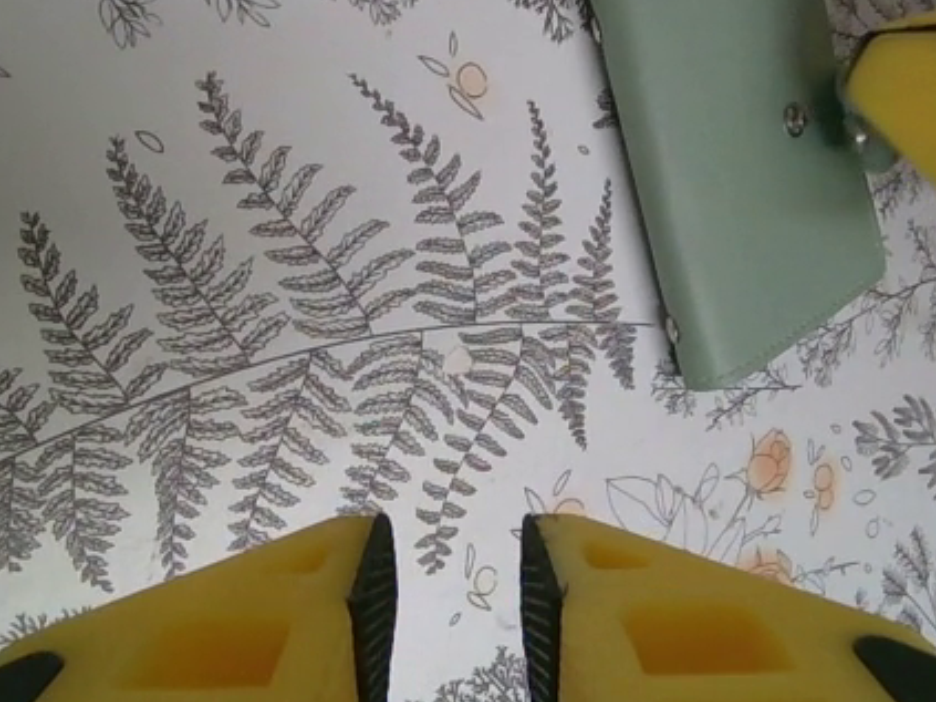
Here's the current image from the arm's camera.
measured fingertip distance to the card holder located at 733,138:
139 millimetres
